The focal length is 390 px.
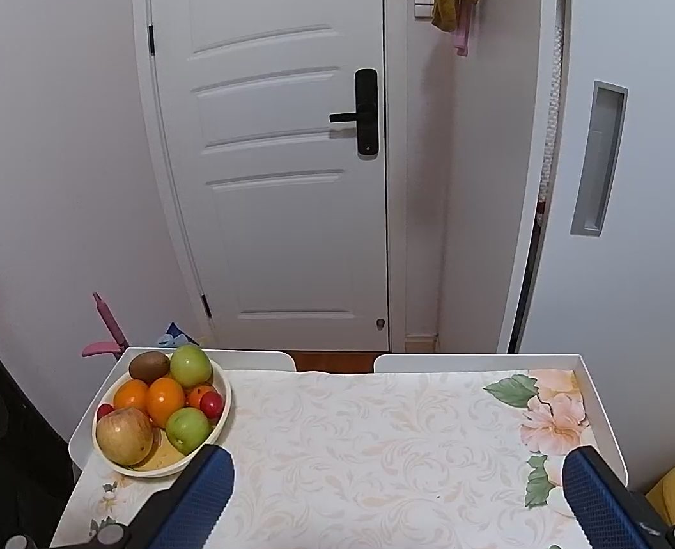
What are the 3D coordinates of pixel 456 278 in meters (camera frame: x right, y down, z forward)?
(0.312, 0.005, 1.006)

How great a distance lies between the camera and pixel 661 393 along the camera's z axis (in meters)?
0.537

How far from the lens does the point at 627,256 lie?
0.424 metres

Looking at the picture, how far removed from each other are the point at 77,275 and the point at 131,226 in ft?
0.956

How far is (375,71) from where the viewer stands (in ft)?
3.412

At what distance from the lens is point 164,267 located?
1366 mm

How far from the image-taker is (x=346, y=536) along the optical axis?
0.304 m

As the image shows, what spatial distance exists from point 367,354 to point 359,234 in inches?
21.27

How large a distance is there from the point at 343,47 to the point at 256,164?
1.535ft

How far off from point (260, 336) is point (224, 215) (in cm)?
55.8

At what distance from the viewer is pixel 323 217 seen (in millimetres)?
1321

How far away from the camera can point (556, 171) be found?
15.38 inches

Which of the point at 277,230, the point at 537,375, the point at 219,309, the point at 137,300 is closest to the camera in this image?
the point at 537,375

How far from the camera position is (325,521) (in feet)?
1.050

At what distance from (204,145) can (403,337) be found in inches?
41.21

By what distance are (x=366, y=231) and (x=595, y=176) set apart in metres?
0.963

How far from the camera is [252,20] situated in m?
1.004

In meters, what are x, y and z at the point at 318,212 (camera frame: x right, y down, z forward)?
(-0.066, -0.210, 1.312)

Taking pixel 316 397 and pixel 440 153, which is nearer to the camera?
pixel 316 397

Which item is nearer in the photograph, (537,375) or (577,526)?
(577,526)

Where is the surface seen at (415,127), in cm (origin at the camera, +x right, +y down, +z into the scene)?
(22.0, -45.2, 112.0)

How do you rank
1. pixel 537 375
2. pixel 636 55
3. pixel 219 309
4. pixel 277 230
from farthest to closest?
pixel 219 309
pixel 277 230
pixel 537 375
pixel 636 55
